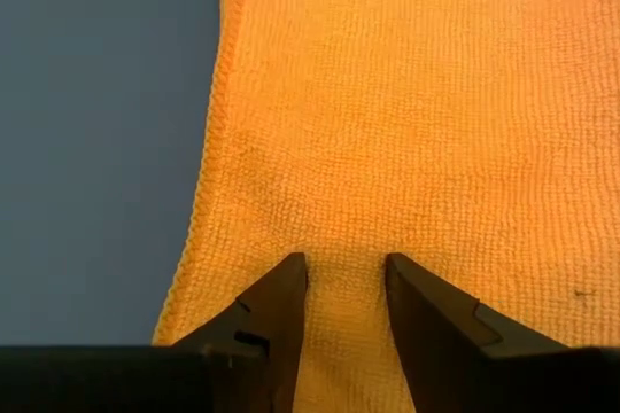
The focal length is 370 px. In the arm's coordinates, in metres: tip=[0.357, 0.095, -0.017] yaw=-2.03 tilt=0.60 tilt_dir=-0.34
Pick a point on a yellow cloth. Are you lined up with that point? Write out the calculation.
Yellow cloth: at (441, 130)
Where the gripper would land if lowered vertically: (341, 271)
Error right in the image ≈ 0.031 m
Error up in the image ≈ 0.042 m
Image right, in the arm's axes = (cos(yaw), sin(yaw)) = (cos(-2.03), sin(-2.03)) = (-0.443, -0.896)
Image up, in the arm's axes = (-sin(yaw), cos(yaw)) = (0.896, -0.443)
Move = error right * image right + error up * image up = 0.031 * (-0.443, -0.896) + 0.042 * (0.896, -0.443) = (0.024, -0.046) m
Goal = tip + move = (0.357, 0.095) + (0.024, -0.046) = (0.381, 0.049) m
Length of the move = sqrt(0.024^2 + (-0.046)^2) = 0.052 m
Lined up (within 0.02 m)? 0.052 >= 0.02, so no
